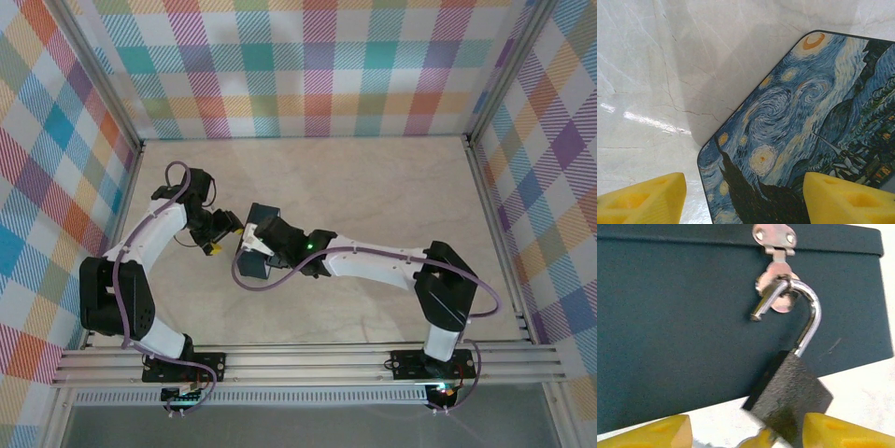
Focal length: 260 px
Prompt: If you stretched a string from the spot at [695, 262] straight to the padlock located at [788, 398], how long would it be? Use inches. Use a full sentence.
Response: From the spot at [695, 262] to the padlock located at [788, 398] it is 2.5 in.

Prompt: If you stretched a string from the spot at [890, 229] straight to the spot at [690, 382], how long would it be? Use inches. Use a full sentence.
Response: From the spot at [890, 229] to the spot at [690, 382] it is 16.7 in.

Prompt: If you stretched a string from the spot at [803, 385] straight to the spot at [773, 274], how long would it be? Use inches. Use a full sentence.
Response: From the spot at [803, 385] to the spot at [773, 274] it is 1.9 in.

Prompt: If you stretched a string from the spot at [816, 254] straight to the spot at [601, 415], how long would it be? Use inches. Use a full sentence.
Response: From the spot at [816, 254] to the spot at [601, 415] it is 4.5 in.

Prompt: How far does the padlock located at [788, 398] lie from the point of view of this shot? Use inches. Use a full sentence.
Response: The padlock located at [788, 398] lies at roughly 3.9 in from the camera.

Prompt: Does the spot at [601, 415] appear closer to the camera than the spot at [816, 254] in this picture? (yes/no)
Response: Yes.

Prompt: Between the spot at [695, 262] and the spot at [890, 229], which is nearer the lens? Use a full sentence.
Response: Comparing the spot at [890, 229] with the spot at [695, 262], the nearer to the camera is the spot at [695, 262].

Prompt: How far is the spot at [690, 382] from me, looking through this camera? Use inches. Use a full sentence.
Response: Looking through the camera, the spot at [690, 382] is about 3.6 in away.

